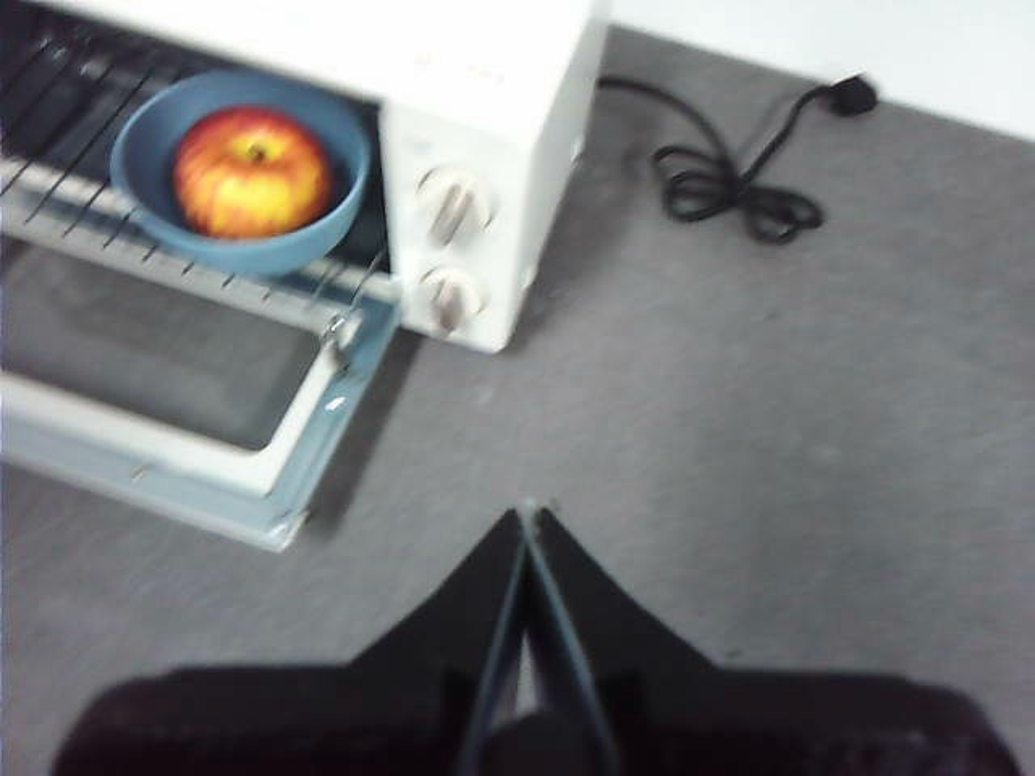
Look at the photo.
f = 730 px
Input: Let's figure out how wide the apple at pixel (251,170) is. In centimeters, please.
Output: 7.7 centimeters
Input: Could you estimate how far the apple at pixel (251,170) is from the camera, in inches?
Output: 14.1 inches
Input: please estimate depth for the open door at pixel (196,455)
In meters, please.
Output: 0.395 meters
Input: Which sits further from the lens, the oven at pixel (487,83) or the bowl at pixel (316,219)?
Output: The bowl
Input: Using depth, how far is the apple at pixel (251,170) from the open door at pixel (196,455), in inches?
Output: 6.1 inches
